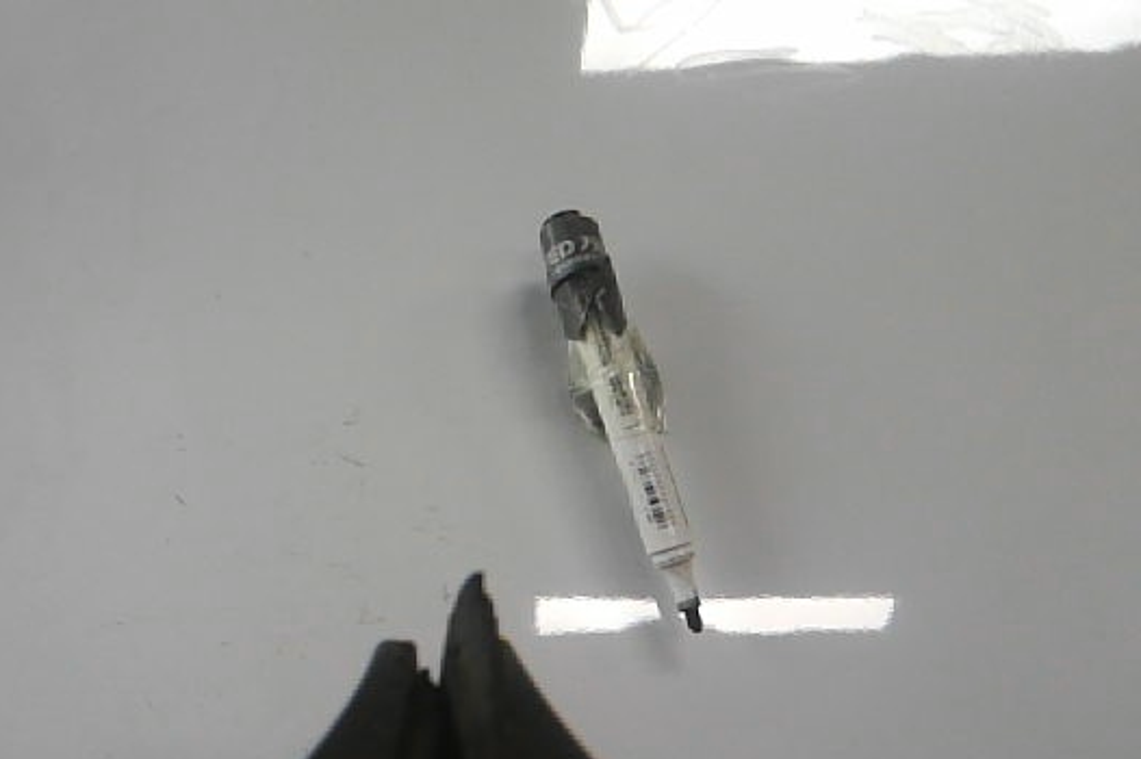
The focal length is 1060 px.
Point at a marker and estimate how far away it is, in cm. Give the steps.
Location: (617, 391)
Edges: (571, 211), (663, 575)
Span in the image = √((663 − 571)² + (575 − 211)²) = 375 px
True span ≈ 11.6 cm
Distance = focal length × true span ÷ span in the image = 1060 × 11.6 ÷ 375 = 32.8 cm
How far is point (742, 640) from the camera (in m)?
0.34
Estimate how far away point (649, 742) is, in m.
0.33
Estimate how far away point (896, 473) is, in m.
0.35
